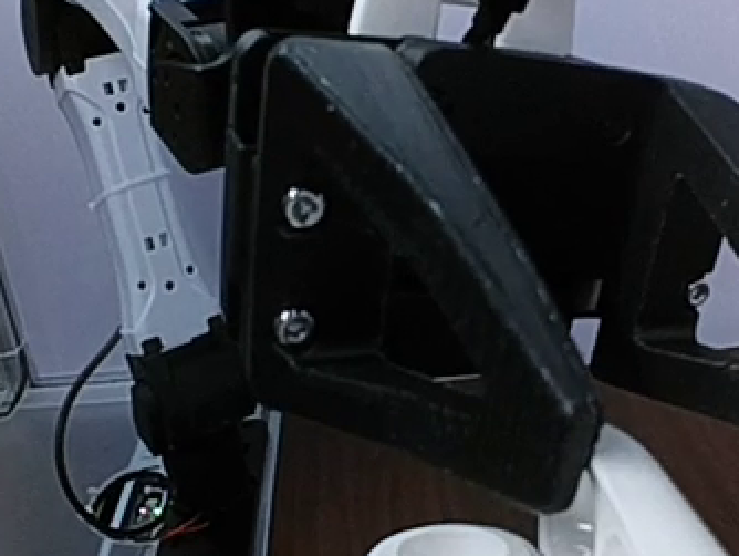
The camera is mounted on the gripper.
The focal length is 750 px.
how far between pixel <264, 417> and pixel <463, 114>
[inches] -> 22.0 inches
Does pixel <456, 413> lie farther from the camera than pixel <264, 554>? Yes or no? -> no
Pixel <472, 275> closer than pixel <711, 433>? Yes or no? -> yes
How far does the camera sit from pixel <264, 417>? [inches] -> 26.0 inches
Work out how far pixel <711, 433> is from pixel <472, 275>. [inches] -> 22.6 inches
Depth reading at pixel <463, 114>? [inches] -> 5.3 inches
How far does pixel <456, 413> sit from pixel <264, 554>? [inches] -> 17.9 inches
